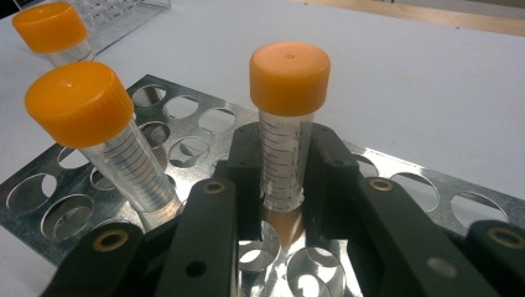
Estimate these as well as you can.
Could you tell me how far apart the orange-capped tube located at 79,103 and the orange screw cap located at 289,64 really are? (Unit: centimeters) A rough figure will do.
5
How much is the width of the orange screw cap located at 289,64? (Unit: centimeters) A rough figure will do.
2
